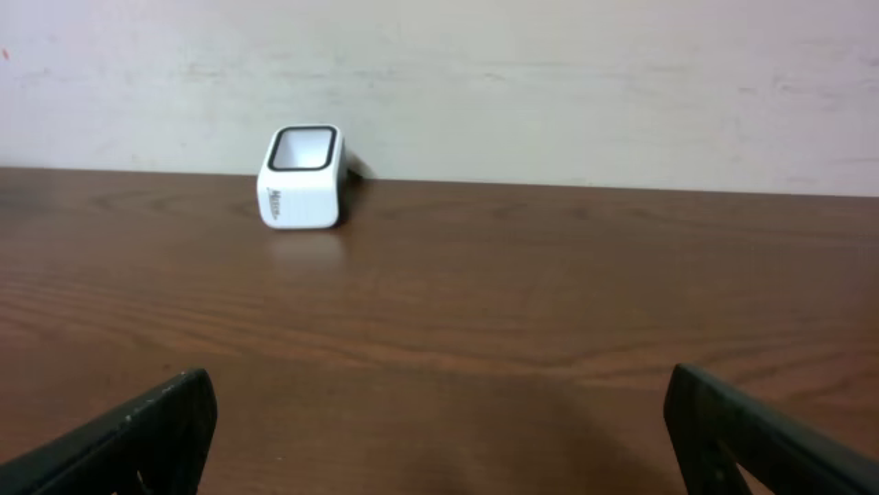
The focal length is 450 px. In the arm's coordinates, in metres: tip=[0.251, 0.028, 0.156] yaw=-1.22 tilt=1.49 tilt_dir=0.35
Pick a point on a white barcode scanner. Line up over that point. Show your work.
White barcode scanner: pixel (300, 179)
Where the gripper would land: below the picture
Offset right in the picture: about -0.151 m
Offset up in the picture: about 0.384 m
Picture right, in the arm's axes = (cos(yaw), sin(yaw)) = (cos(-1.22), sin(-1.22)) = (0.344, -0.939)
Picture up, in the arm's axes = (-sin(yaw), cos(yaw)) = (0.939, 0.344)
Move = offset right * picture right + offset up * picture up = -0.151 * (0.344, -0.939) + 0.384 * (0.939, 0.344) = (0.309, 0.274) m
New position = tip + move = (0.251, 0.028) + (0.309, 0.274) = (0.560, 0.302) m
Length of the move = sqrt(0.309^2 + 0.274^2) = 0.413 m
Lined up to begin with (within 0.02 m)? 0.413 >= 0.02, so no
